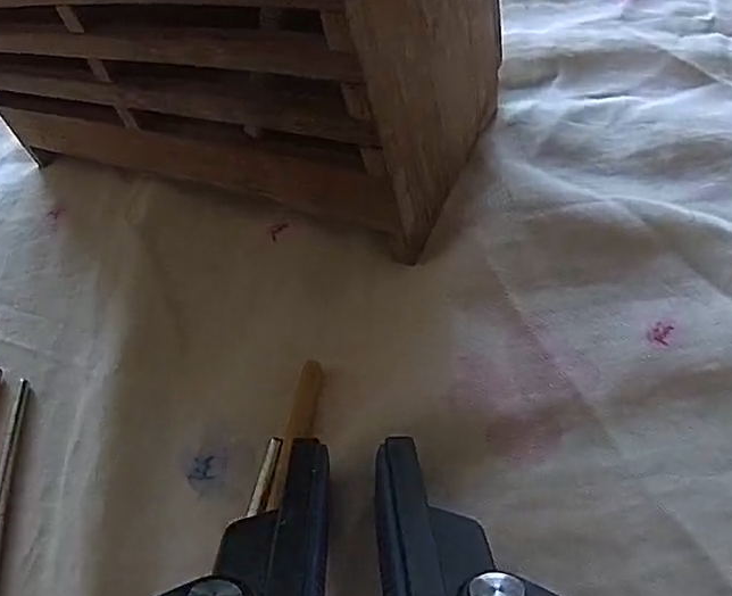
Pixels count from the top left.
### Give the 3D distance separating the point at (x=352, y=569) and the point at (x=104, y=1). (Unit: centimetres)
Around 12.1 cm, point to point.

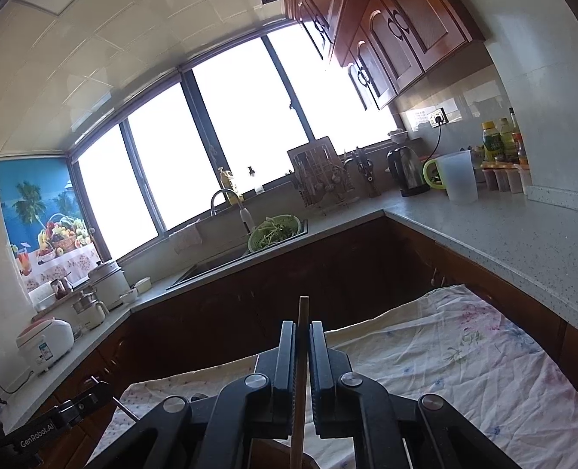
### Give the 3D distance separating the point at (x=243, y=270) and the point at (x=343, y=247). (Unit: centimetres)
Around 46.0 cm, point to point.

